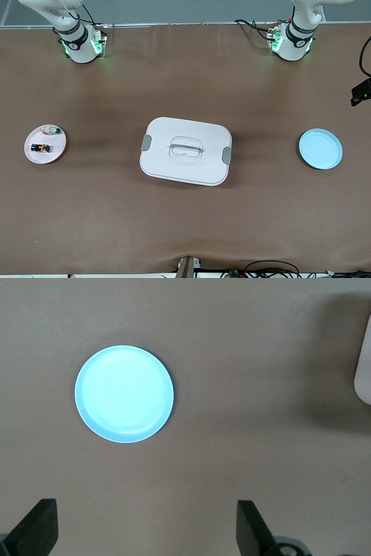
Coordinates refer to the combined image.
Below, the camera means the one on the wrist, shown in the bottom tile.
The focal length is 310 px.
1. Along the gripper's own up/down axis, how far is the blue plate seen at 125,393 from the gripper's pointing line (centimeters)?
Up 4.1 cm.
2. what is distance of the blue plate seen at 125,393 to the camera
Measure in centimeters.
~58.7 cm.
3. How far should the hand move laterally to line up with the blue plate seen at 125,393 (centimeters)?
Left 6.9 cm.
